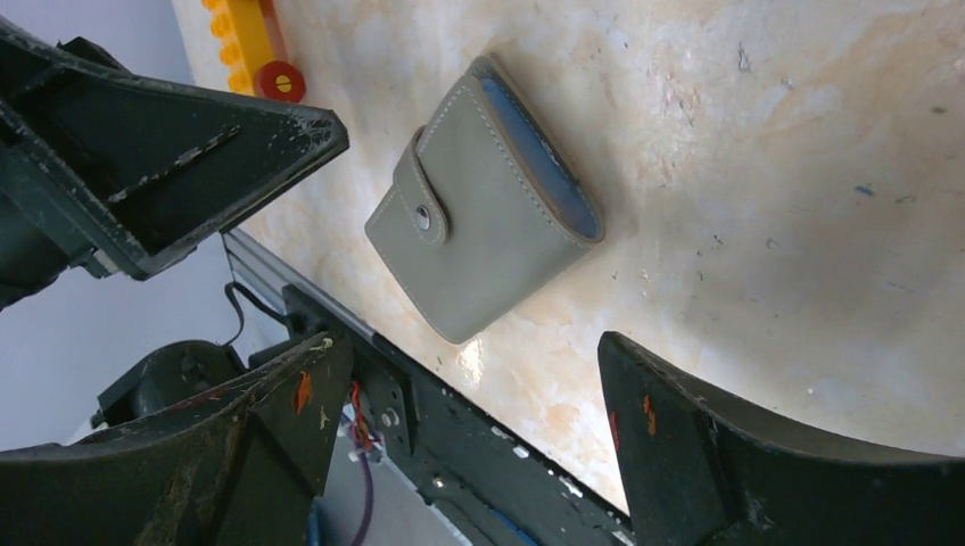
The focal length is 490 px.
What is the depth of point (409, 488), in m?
0.383
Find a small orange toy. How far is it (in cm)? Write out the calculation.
Position in the image: (263, 76)
Endpoints: (221, 60), (281, 41)
Size in pixels = sqrt((281 - 221)^2 + (60 - 41)^2) = 63 px
Actual size: about 3.8 cm
Distance from the camera = focal length * actual size / size in pixels = 490 * 3.8 / 63 = 29.6 cm
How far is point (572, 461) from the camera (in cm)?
22.4
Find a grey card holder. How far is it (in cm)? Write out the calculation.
Position in the image: (484, 222)
Endpoints: (417, 130), (534, 291)
Size in pixels = sqrt((534 - 417)^2 + (291 - 130)^2) = 199 px
Actual size: about 7.6 cm
Distance from the camera = focal length * actual size / size in pixels = 490 * 7.6 / 199 = 18.7 cm
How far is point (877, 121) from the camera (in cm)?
10.3
